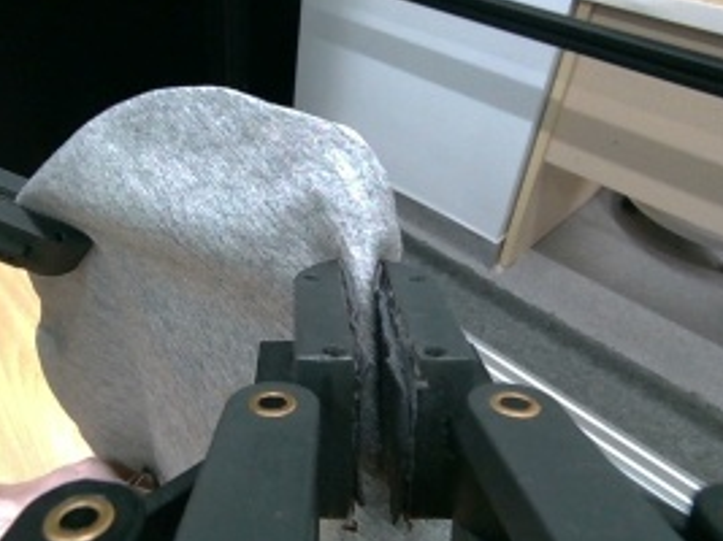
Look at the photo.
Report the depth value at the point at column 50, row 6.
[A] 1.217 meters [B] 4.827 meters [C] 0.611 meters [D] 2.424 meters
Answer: A
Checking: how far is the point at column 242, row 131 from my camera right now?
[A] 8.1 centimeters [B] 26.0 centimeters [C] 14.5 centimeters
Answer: C
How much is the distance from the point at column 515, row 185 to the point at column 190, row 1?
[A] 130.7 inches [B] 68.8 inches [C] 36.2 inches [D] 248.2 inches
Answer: C
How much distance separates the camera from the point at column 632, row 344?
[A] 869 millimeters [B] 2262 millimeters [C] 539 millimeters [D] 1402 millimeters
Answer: D
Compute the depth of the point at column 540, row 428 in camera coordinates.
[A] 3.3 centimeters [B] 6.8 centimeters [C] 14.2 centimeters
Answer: B
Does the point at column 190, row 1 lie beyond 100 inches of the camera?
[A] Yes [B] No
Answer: B
